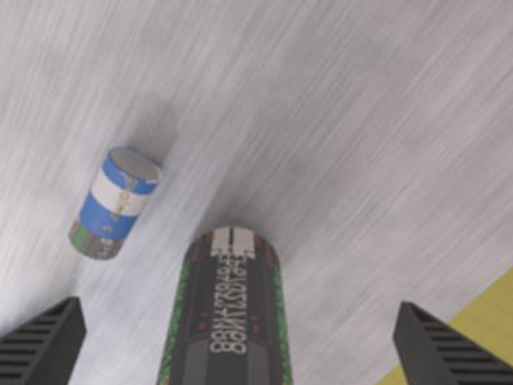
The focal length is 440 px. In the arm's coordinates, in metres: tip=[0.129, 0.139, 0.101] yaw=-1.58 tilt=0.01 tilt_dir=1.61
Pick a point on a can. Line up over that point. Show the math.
Can: pixel (227, 348)
Spot straight below the gripper: (242, 186)
Error right in the image ≈ -0.005 m
Error up in the image ≈ -0.021 m
Image right, in the arm's axes = (cos(yaw), sin(yaw)) = (cos(-1.58), sin(-1.58)) = (-0.009, -1.000)
Image up, in the arm's axes = (-sin(yaw), cos(yaw)) = (1.000, -0.009)
Move = error right · image right + error up · image up = -0.005 · (-0.009, -1.000) + (-0.021) · (1.000, -0.009) = (-0.021, 0.005) m
New position = tip + move = (0.129, 0.139) + (-0.021, 0.005) = (0.108, 0.144) m
Distance to move = √((-0.021)² + 0.005²) = 0.022 m
Lined up already (within 0.02 m)? 0.022 ≥ 0.02, so no
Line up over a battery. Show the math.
Battery: pixel (113, 204)
Spot straight below the gripper: (242, 186)
Error right in the image ≈ -0.057 m
Error up in the image ≈ 0.003 m
Image right, in the arm's axes = (cos(yaw), sin(yaw)) = (cos(-1.58), sin(-1.58)) = (-0.009, -1.000)
Image up, in the arm's axes = (-sin(yaw), cos(yaw)) = (1.000, -0.009)
Move = error right · image right + error up · image up = -0.057 · (-0.009, -1.000) + 0.003 · (1.000, -0.009) = (0.004, 0.057) m
New position = tip + move = (0.129, 0.139) + (0.004, 0.057) = (0.133, 0.196) m
Distance to move = √(0.004² + 0.057²) = 0.057 m
Lined up already (within 0.02 m)? 0.057 ≥ 0.02, so no
